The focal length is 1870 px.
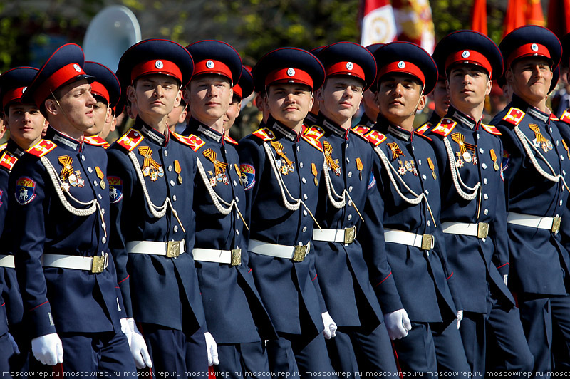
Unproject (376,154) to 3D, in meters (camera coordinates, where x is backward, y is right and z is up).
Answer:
(-12.74, 0.62, 0.24)

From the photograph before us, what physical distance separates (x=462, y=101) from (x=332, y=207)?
1881 mm

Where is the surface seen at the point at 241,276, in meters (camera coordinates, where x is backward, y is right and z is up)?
(-11.18, -0.26, -0.52)

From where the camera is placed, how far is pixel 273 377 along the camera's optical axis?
11.2 metres

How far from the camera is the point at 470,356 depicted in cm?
1295

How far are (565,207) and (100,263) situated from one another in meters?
5.40

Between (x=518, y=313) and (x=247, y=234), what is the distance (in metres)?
2.71

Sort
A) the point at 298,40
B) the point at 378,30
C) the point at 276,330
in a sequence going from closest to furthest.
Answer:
the point at 276,330 < the point at 378,30 < the point at 298,40

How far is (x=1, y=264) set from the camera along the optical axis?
1192 centimetres

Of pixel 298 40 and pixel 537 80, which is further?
pixel 298 40

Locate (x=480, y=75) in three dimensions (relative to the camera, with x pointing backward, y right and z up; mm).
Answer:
(-13555, 1414, 822)

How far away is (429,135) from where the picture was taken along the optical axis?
13375mm

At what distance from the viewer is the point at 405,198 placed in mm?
12430

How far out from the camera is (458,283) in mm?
12992

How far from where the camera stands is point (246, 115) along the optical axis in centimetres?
2155

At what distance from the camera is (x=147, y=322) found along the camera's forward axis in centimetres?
1027

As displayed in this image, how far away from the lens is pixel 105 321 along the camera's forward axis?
32.1 ft

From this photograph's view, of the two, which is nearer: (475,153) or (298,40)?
(475,153)

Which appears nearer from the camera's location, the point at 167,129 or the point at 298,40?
the point at 167,129

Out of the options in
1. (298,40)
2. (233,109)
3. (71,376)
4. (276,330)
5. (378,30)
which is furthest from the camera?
(298,40)

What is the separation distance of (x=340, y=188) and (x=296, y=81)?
0.79m

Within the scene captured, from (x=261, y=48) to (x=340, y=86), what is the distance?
25380mm

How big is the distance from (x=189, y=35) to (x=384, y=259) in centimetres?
2763
